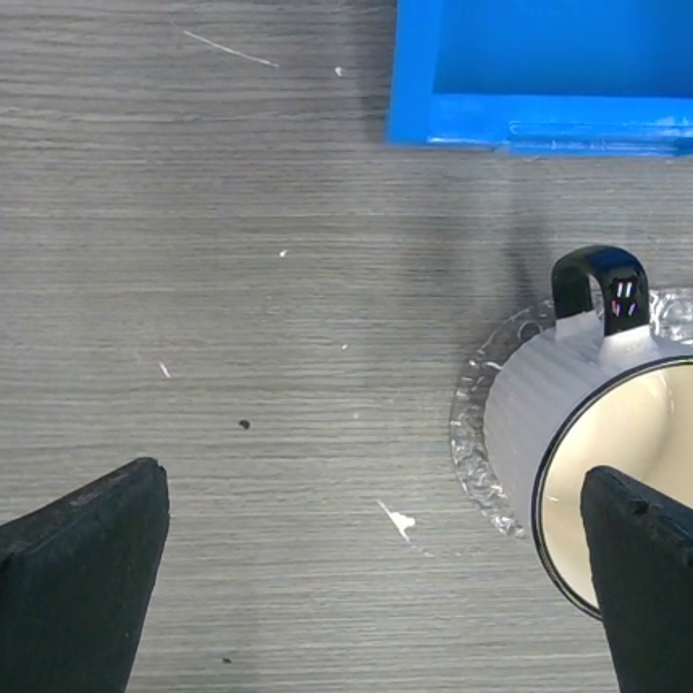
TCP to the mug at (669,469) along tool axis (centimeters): 7.9
